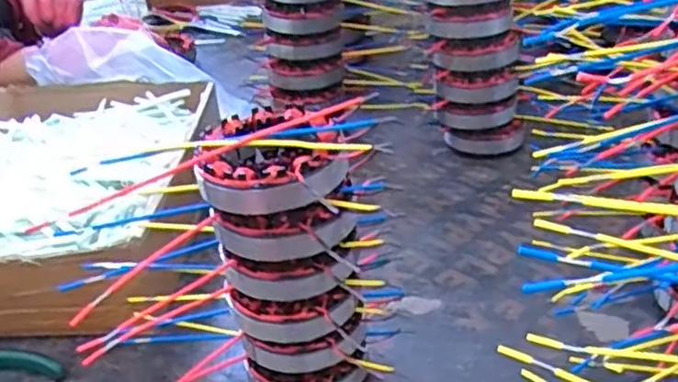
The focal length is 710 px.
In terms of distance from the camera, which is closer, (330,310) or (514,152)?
(330,310)

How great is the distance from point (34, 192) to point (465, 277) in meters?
0.365

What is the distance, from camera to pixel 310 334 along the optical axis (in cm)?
44.2

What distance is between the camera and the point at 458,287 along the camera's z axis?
587 mm

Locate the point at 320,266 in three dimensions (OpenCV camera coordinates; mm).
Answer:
(-11, 45, 422)

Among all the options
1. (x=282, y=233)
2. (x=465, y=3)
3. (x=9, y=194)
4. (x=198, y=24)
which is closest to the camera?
(x=282, y=233)

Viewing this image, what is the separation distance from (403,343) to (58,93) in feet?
1.632

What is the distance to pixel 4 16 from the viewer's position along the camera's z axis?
105.1cm

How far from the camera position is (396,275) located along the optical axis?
603 mm

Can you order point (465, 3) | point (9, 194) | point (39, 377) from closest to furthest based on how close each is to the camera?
point (39, 377), point (9, 194), point (465, 3)

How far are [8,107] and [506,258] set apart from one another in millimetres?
529

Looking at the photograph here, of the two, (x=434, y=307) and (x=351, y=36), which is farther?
(x=351, y=36)

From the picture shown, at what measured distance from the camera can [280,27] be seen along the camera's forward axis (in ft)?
2.436

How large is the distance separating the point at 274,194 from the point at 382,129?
0.445 meters

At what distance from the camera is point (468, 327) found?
1.782 ft

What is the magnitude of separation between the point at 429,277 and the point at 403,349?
0.093 metres

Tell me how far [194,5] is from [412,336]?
888mm

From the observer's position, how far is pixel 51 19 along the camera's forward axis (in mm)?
949

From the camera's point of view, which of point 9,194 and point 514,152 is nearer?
point 9,194

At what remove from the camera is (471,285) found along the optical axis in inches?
23.23

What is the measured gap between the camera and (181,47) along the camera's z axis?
1017 mm

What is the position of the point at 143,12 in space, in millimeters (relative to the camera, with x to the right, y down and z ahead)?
(-328, -301, 1194)

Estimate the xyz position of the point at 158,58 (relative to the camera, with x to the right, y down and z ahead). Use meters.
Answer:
(-0.194, -0.142, 0.761)
